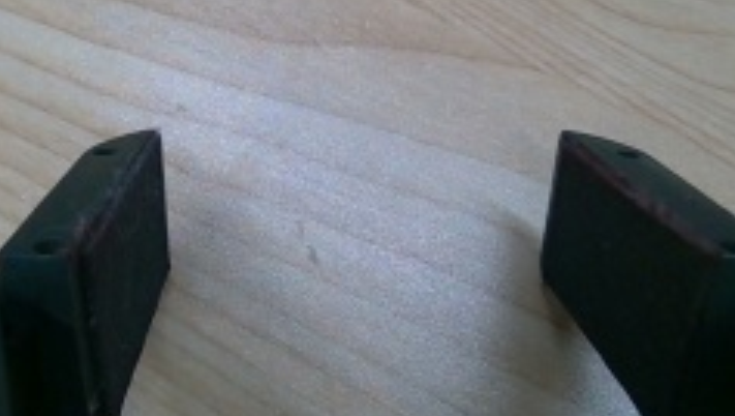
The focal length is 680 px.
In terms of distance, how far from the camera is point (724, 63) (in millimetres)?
139

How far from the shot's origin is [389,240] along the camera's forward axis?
0.387ft

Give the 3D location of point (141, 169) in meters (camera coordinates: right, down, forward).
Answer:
(-0.029, -0.005, 0.083)

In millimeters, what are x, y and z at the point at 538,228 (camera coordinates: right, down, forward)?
(29, 3, 122)

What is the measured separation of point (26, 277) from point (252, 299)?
2.02 inches

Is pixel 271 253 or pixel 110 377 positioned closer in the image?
pixel 110 377

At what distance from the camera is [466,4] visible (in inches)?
5.48

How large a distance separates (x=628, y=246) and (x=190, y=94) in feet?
0.265

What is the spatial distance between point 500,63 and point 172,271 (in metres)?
0.074

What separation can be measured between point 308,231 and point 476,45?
0.052 m

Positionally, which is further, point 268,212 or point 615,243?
point 268,212

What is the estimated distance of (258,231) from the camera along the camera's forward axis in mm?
116

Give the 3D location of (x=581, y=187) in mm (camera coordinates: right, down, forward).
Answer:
(28, -3, 92)

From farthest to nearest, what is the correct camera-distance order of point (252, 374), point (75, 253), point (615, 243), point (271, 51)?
point (271, 51), point (252, 374), point (615, 243), point (75, 253)

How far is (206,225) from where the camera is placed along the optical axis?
4.55 inches

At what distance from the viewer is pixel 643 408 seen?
0.083 metres

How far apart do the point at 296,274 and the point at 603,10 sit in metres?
0.085

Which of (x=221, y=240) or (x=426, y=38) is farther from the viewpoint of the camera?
(x=426, y=38)

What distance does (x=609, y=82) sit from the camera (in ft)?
0.443

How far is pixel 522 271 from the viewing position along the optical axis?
11.8 cm

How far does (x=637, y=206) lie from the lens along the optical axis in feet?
0.267

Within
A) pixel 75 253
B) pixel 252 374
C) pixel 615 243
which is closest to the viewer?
pixel 75 253

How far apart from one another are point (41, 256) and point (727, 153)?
0.120 meters
